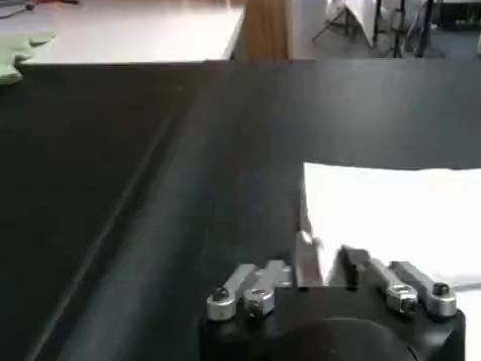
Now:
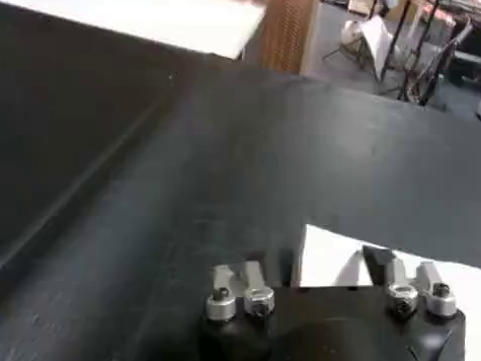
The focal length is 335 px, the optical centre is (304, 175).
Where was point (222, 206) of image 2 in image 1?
[244, 171]
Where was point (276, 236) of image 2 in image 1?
[289, 183]
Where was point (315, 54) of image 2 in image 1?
[301, 37]
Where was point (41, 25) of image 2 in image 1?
[66, 74]
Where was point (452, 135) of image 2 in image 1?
[428, 76]
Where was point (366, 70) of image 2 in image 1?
[357, 40]
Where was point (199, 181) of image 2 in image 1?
[223, 158]
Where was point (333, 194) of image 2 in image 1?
[329, 145]
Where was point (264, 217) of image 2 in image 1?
[278, 172]
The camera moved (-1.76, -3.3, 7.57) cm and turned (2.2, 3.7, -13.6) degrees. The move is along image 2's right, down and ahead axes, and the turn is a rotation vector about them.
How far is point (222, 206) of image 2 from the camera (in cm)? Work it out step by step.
Match in image 1: (244, 171)
Lens distortion: small
Corrected for the turn = (244, 171) rotated by (-2.2, -3.7, 13.6) degrees = (223, 167)
Shift in y = 167 − 206 = -39 px
Pixels from centre = 167 − 175 = -8 px
Depth = (focal length × move down − pixels from centre × move ahead) / shift = (335 × (-3.3) − (-8) × 7.57) / (-39) = (-1105.5 − (-60.56)) / (-39) = -1044.94 / (-39) = 26.8 cm
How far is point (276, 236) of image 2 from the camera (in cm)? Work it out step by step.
Match in image 1: (289, 183)
Lens distortion: small
Corrected for the turn = (289, 183) rotated by (-2.2, -3.7, 13.6) degrees = (264, 189)
Shift in y = 189 − 236 = -47 px
Pixels from centre = 189 − 175 = 14 px
Depth = (focal length × move down − pixels from centre × move ahead) / shift = (335 × (-3.3) − 14 × 7.57) / (-47) = (-1105.5 − 105.98) / (-47) = -1211.48 / (-47) = 25.8 cm
